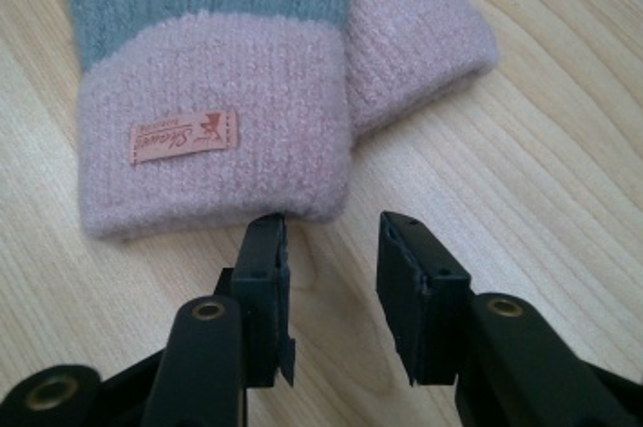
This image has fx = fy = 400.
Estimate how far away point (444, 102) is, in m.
0.134
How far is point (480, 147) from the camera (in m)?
0.130
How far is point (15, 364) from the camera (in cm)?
11.1
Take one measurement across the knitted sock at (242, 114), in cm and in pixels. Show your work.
Physical size ≈ 8.0 cm
Endpoints: (78, 119), (348, 112)
Apparent size = √((348 - 78)² + (119 - 112)²) = 270 px
